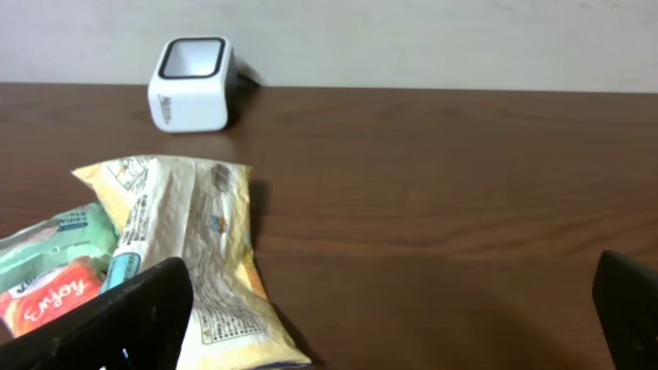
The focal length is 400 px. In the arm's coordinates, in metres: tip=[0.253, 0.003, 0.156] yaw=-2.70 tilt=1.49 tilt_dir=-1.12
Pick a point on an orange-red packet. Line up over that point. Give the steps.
Orange-red packet: pixel (42, 298)
Going straight down, the gripper lands: below the picture
Error right in the picture ≈ -0.205 m
Error up in the picture ≈ 0.091 m
Picture right, in the arm's axes = (cos(yaw), sin(yaw)) = (cos(-2.70), sin(-2.70)) = (-0.904, -0.427)
Picture up, in the arm's axes = (-sin(yaw), cos(yaw)) = (0.427, -0.904)
Move = error right × picture right + error up × picture up = -0.205 × (-0.904, -0.427) + 0.091 × (0.427, -0.904) = (0.224, 0.005) m
Target = tip + move = (0.253, 0.003) + (0.224, 0.005) = (0.477, 0.008) m
Length of the move = √(0.224² + 0.005²) = 0.224 m
Lined up already (within 0.02 m)? 0.224 ≥ 0.02, so no
